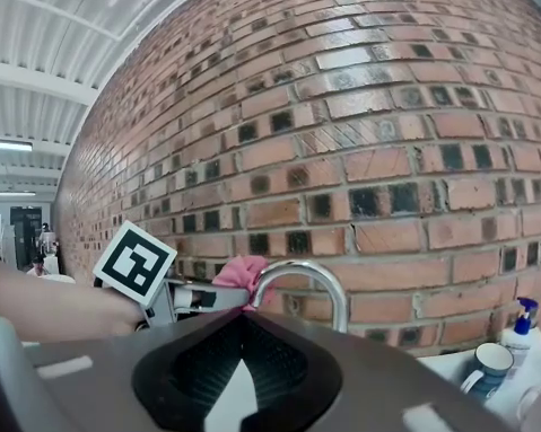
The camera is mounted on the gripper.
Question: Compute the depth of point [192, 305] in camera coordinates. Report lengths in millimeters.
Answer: 169 mm

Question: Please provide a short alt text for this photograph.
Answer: A gripper holds a pink cloth near a curved metal tap in front of a brick wall.

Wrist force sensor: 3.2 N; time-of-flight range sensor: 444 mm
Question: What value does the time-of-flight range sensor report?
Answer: The time-of-flight range sensor reports 444 mm.

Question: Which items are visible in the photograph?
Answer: Brick wall, tap, pink cloth, mug, pump bottle, square marker, gripper

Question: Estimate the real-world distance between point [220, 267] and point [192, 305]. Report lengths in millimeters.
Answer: 202 mm

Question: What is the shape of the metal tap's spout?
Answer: A curved, inverted U

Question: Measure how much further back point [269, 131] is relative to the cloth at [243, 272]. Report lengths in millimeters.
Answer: 100 mm

